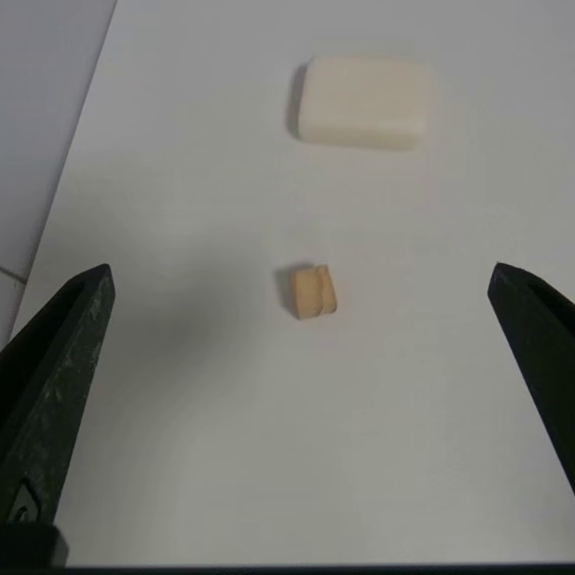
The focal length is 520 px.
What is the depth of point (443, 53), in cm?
37.3
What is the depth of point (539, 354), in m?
0.10
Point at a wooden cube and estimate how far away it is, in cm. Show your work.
Pixel: (312, 290)
Edge pixels: (307, 268), (318, 315)
Size in the image = sqrt((318 - 307)**2 + (315 - 268)**2) = 48 px
True size ~ 3.0 cm
Distance = focal length * true size / size in the image = 520 * 3.0 / 48 = 32.5 cm
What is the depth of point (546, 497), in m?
0.29
